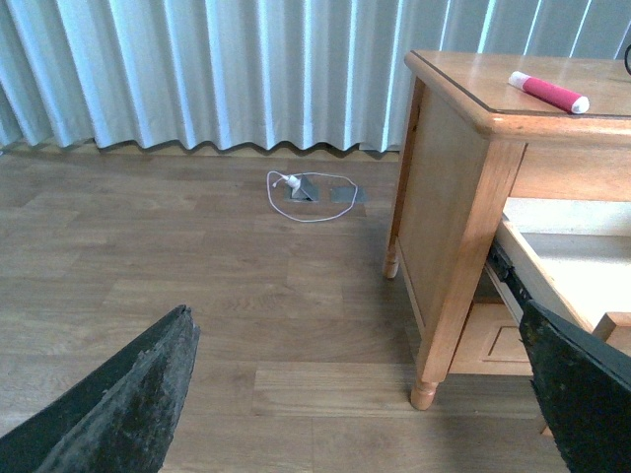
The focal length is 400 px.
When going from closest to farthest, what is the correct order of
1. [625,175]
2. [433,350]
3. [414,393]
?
[625,175] < [433,350] < [414,393]

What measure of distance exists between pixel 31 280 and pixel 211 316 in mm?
468

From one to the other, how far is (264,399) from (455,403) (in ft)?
1.09

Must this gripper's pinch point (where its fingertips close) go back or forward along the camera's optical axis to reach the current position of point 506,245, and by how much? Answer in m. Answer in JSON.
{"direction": "forward", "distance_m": 0.342}

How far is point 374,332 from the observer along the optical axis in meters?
0.83

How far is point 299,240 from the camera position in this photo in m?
1.11

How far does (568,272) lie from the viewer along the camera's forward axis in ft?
1.65

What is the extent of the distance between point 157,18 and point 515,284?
1.43 m

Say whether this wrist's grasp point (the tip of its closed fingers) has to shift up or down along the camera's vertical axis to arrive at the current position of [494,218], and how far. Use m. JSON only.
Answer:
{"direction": "up", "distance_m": 0.045}

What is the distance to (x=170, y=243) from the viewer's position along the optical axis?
1075 mm

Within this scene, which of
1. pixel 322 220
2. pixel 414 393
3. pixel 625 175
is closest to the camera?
pixel 625 175

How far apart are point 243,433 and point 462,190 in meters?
0.50

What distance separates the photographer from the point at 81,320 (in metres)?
0.83

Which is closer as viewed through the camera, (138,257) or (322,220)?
(138,257)

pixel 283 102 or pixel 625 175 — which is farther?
pixel 283 102

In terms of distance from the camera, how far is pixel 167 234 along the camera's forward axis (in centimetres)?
111.7

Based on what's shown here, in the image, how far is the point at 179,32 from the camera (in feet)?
4.46

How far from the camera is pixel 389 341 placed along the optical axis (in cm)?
80.6

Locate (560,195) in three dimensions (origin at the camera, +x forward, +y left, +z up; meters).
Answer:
(0.423, -0.266, 0.051)

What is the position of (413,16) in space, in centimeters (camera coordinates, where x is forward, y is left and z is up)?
(134.8, -34.1, 78.1)

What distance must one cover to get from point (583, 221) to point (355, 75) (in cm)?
110.4

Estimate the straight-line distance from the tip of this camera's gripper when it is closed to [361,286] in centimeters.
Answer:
86.3

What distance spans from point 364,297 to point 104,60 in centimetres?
128.6

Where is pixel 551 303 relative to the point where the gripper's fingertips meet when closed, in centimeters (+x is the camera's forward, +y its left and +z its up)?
(25.5, -20.6, -3.7)

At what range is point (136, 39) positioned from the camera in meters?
1.38

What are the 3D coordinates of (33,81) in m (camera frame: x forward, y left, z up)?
(1.469, 1.062, 0.607)

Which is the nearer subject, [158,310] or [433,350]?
[433,350]
